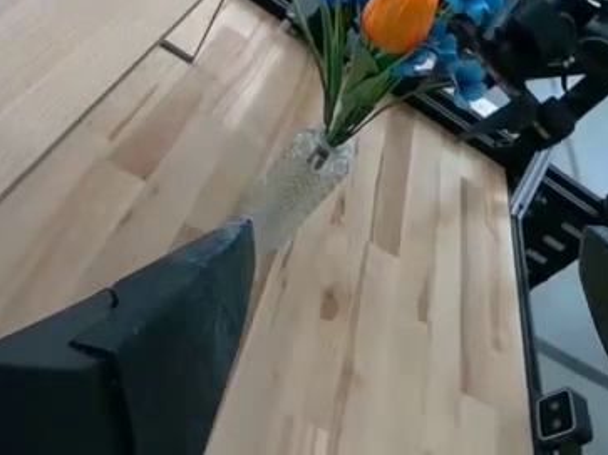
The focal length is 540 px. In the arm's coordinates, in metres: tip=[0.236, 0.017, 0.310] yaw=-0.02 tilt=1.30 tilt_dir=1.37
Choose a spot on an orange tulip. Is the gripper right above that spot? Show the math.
Orange tulip: pixel (401, 5)
Going straight down, the gripper lands: below the image
Gap right in the image ≈ 0.014 m
Gap up in the image ≈ 0.186 m
Image right, in the arm's axes = (cos(yaw), sin(yaw)) = (cos(-0.02), sin(-0.02)) = (1.000, -0.020)
Image up, in the arm's axes = (-sin(yaw), cos(yaw)) = (0.020, 1.000)
Move = gap right × image right + gap up × image up = 0.014 × (1.000, -0.020) + 0.186 × (0.020, 1.000) = (0.018, 0.186) m
Target = tip + move = (0.236, 0.017) + (0.018, 0.186) = (0.254, 0.203) m
Distance to move = √(0.018² + 0.186²) = 0.187 m
Lined up (within 0.02 m)? 0.187 ≥ 0.02, so no
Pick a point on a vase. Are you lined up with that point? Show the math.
Vase: pixel (309, 171)
Going straight down, the gripper lands: below the image
Gap right in the image ≈ 0.053 m
Gap up in the image ≈ 0.268 m
Image right, in the arm's axes = (cos(yaw), sin(yaw)) = (cos(-0.02), sin(-0.02)) = (1.000, -0.020)
Image up, in the arm's axes = (-sin(yaw), cos(yaw)) = (0.020, 1.000)
Move = gap right × image right + gap up × image up = 0.053 × (1.000, -0.020) + 0.268 × (0.020, 1.000) = (0.058, 0.267) m
Target = tip + move = (0.236, 0.017) + (0.058, 0.267) = (0.294, 0.284) m
Distance to move = √(0.058² + 0.267²) = 0.273 m
Lined up (within 0.02 m)? 0.273 ≥ 0.02, so no
